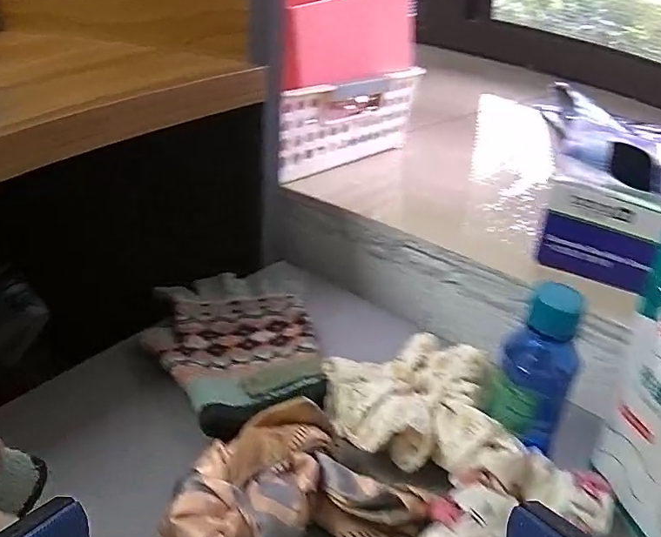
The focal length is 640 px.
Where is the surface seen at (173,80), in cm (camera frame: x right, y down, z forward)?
(-9.6, -12.0, 38.9)

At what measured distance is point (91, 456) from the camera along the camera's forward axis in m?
0.322

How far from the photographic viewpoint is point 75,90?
372mm

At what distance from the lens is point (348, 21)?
20.29 inches

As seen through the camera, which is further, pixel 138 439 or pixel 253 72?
pixel 253 72

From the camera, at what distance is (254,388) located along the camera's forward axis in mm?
353

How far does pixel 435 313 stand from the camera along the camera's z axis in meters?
0.471

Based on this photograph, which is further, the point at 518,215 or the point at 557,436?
the point at 518,215

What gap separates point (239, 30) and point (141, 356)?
234 mm

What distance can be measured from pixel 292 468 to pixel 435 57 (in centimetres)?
107.1

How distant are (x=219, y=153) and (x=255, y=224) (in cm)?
6.0

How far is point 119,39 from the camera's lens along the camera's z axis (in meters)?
0.524

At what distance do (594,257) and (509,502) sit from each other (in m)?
0.209

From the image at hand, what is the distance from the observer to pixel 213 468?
0.932ft

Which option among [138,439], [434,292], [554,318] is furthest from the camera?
[434,292]

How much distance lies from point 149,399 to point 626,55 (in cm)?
110.9

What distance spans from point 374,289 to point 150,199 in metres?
0.197

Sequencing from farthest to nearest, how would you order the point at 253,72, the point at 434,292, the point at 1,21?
the point at 1,21 > the point at 434,292 > the point at 253,72

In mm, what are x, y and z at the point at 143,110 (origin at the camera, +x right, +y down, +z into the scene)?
(-108, -94, 362)

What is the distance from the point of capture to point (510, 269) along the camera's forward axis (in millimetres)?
429

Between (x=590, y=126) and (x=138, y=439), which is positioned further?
(x=590, y=126)

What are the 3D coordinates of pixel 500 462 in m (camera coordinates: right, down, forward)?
(0.077, 0.086, 0.276)

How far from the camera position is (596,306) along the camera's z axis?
0.398m
